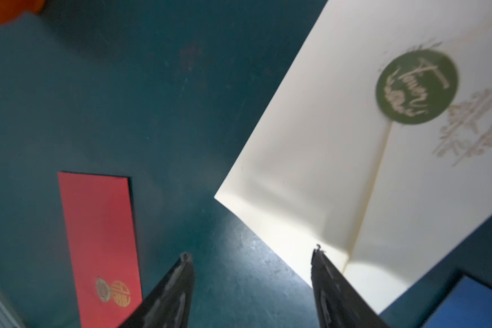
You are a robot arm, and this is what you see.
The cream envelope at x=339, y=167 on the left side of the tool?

No

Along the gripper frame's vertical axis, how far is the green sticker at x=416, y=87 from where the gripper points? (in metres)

It's 0.076 metres up in the gripper's frame.

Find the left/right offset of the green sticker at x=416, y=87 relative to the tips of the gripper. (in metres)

About 0.073 metres right.

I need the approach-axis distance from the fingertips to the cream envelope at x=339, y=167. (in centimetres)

Around 2.5 centimetres forward.

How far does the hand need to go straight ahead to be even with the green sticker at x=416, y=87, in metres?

Estimated 0.025 metres.

